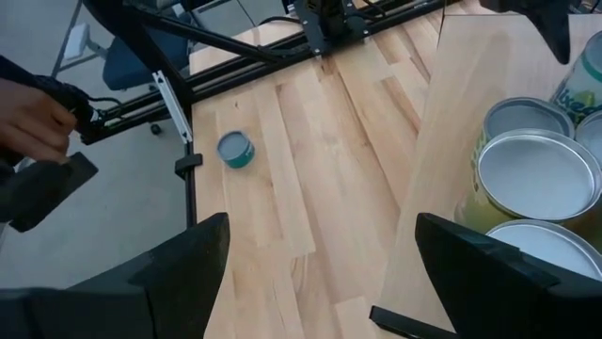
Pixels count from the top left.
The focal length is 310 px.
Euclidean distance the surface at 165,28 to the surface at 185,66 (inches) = 11
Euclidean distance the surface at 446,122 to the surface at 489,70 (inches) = 4
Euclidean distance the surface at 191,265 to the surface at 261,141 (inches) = 21
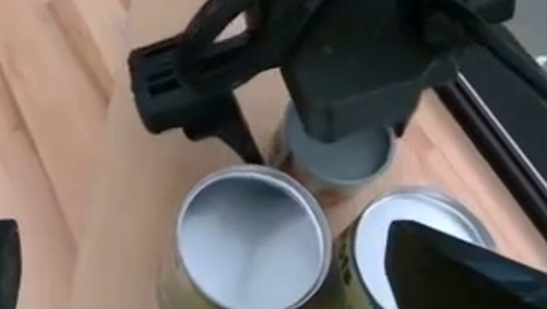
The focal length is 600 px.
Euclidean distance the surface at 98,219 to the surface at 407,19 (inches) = 8
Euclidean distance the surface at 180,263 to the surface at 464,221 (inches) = 5
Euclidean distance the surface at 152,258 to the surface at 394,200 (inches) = 6
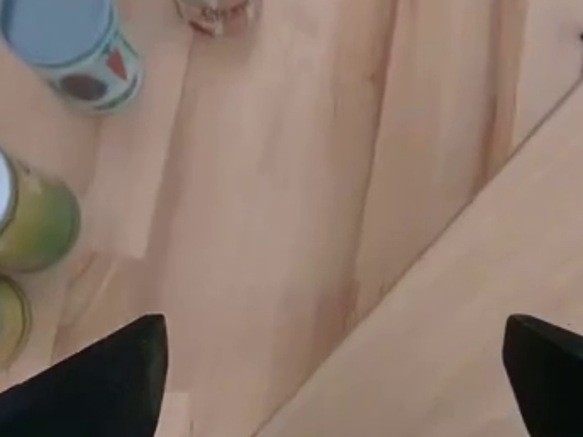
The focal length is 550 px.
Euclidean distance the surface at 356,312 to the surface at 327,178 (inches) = 4
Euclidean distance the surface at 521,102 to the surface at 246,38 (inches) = 8
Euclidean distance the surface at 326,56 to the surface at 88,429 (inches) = 14
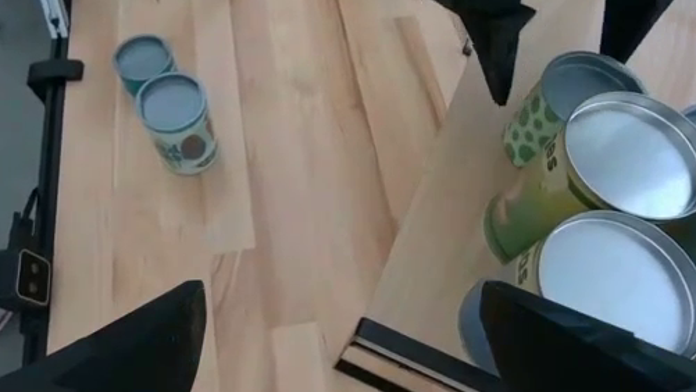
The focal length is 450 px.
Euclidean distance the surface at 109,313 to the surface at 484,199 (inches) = 13
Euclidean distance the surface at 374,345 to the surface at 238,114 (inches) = 13
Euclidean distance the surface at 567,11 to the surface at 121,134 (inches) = 17
